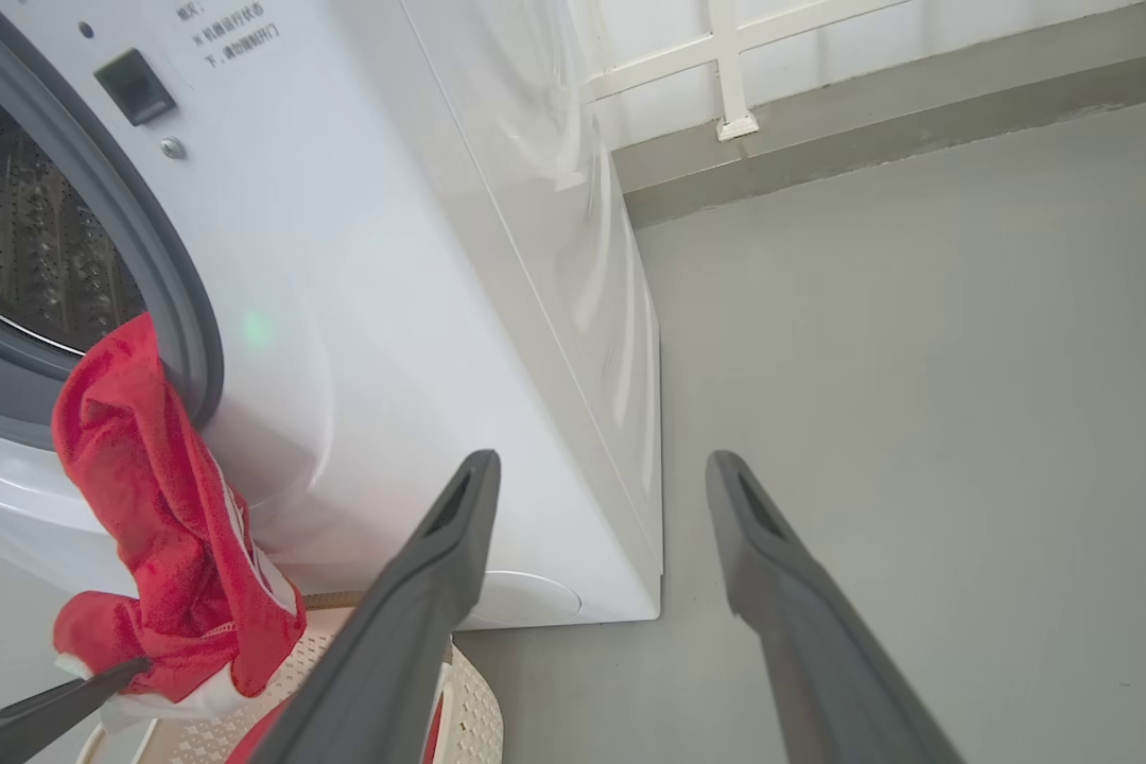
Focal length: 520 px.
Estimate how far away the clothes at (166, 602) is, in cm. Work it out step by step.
True span ≈ 20.2 cm
Edge pixels: (57, 400), (225, 711)
Apparent span = √((225 - 57)² + (711 - 400)²) = 353 px
Depth = focal length × true span / apparent span = 520 × 20.2 / 353 = 29.8 cm
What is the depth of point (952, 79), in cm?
85.0
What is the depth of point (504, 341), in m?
0.231
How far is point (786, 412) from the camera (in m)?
0.575
